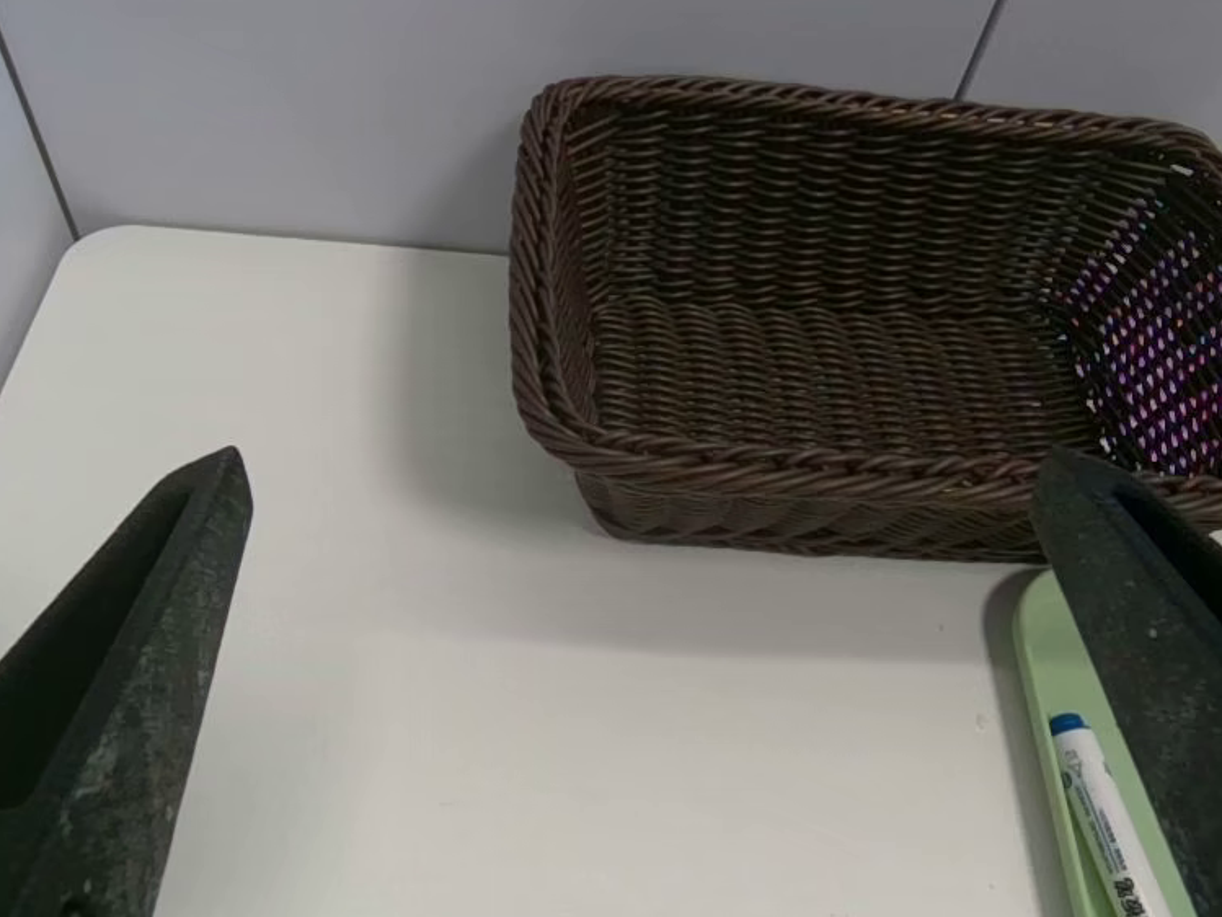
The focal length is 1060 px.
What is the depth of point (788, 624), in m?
0.415
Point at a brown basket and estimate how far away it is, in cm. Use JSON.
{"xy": [916, 304], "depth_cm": 50.2}
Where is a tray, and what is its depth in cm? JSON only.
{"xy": [1046, 663], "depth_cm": 40.7}
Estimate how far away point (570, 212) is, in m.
0.438
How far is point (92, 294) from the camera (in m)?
0.493
